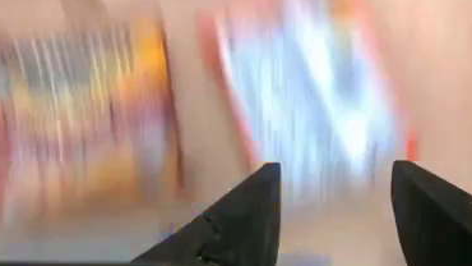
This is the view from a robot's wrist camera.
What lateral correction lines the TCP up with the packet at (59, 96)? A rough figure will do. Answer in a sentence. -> The horizontal offset in the image from the tool tip to the packet at (59, 96) is 6 in to the left.
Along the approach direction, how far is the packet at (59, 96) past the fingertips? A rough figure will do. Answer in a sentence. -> Looking down the gripper's axis, the fingertips are behind the packet at (59, 96) by 5 in.
